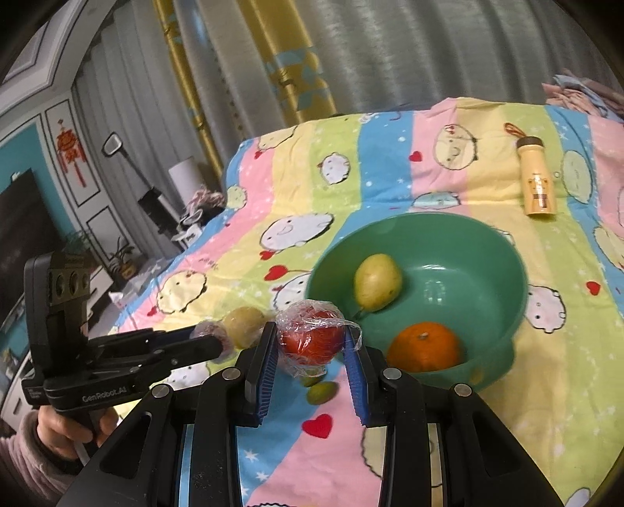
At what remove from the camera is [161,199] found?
1.24 metres

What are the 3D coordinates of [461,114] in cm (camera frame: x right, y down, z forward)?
(28.9, -29.1, 32.3)

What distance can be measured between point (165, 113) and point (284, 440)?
5.290ft

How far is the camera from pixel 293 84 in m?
0.75

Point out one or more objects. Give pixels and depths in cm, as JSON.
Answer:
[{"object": "green bowl", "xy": [507, 311], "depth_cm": 16.2}, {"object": "wrapped red fruit", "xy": [312, 337], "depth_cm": 10.0}]

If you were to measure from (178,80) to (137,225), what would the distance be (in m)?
1.40

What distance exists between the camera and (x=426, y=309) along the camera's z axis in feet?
0.80

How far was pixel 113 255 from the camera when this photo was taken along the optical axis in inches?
71.57

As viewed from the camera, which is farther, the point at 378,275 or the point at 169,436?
the point at 378,275

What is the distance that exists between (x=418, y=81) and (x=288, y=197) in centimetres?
64.4

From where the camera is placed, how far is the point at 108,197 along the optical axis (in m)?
1.74

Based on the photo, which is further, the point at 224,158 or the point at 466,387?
the point at 224,158

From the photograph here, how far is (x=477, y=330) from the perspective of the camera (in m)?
0.19

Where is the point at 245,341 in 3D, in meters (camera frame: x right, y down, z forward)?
(-0.073, 0.083, 0.254)

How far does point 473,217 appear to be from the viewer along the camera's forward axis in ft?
1.11

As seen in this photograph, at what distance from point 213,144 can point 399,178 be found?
0.99m

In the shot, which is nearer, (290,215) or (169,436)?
(169,436)

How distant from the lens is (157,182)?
4.534ft
